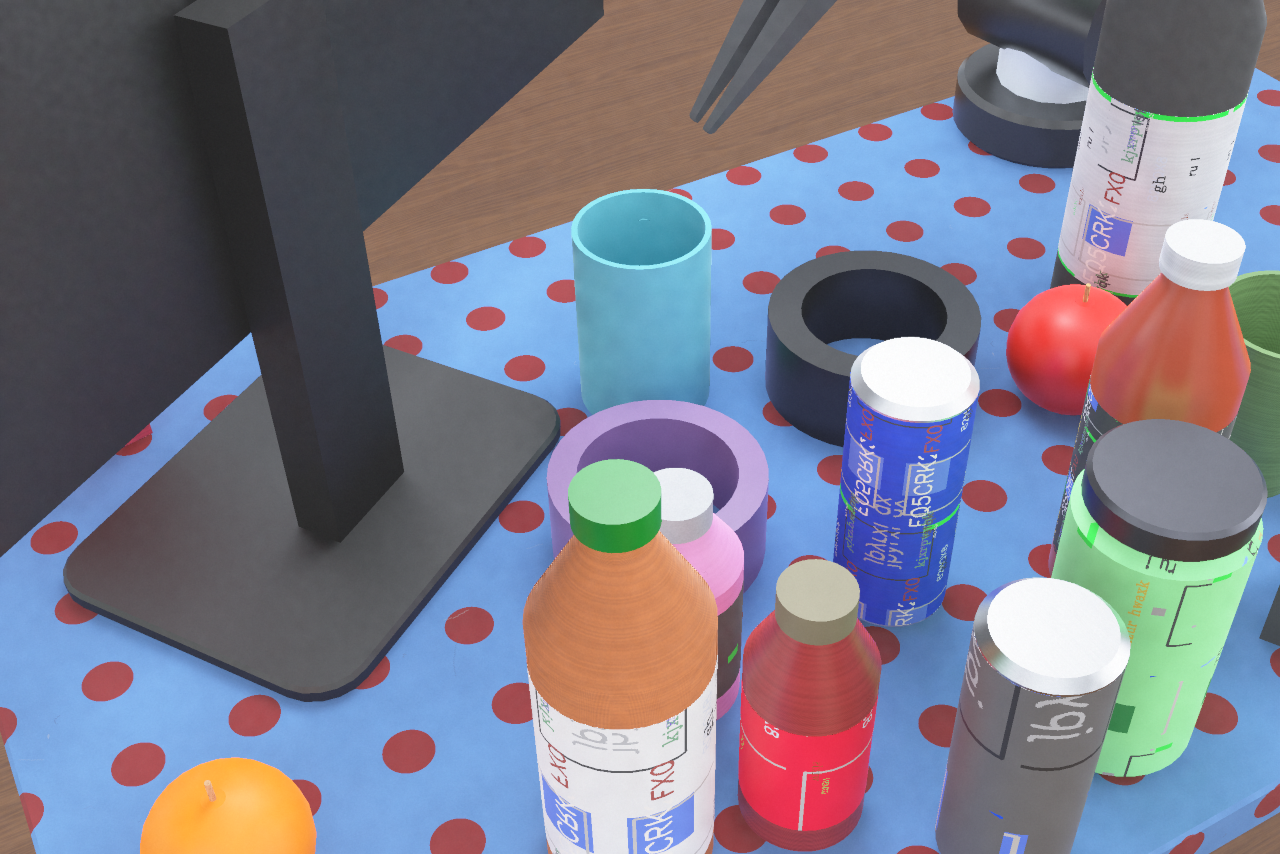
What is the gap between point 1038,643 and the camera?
521 mm

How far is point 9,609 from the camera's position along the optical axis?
721 millimetres

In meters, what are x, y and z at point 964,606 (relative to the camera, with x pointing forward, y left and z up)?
(0.710, -0.151, -0.084)

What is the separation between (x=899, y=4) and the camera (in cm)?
279.2

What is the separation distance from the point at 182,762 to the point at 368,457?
0.544 ft

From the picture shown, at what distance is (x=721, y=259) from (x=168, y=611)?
0.39 metres

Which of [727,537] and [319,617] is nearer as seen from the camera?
[727,537]

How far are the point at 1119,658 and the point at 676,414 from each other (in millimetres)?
281

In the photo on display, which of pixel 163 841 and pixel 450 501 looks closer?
pixel 163 841

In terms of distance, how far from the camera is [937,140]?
1013mm

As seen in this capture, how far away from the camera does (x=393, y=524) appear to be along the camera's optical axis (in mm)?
744

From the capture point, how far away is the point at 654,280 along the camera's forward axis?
73.9cm

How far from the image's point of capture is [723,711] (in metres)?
0.67

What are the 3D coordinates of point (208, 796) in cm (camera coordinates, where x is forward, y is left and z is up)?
(56.6, 16.0, -13.7)

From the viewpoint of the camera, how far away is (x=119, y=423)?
1.988 feet

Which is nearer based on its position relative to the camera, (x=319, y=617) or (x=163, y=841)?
(x=163, y=841)

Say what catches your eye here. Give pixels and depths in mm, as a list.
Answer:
- monitor (216,240): 626 mm
- can (904,475): 633 mm

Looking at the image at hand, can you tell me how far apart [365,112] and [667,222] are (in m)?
0.17
